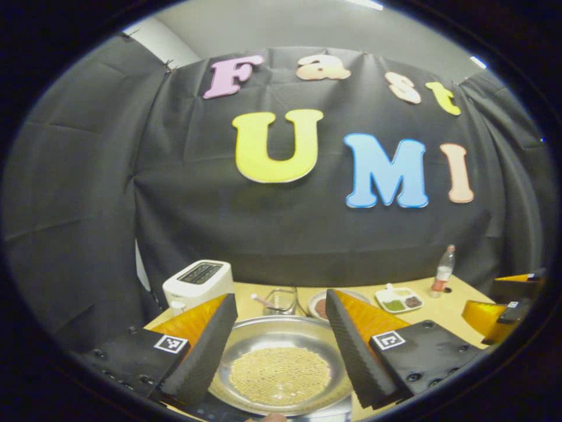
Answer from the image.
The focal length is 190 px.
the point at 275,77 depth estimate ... 702 millimeters.
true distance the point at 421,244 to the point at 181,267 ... 1107 millimeters.
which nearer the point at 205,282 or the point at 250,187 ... The point at 205,282.
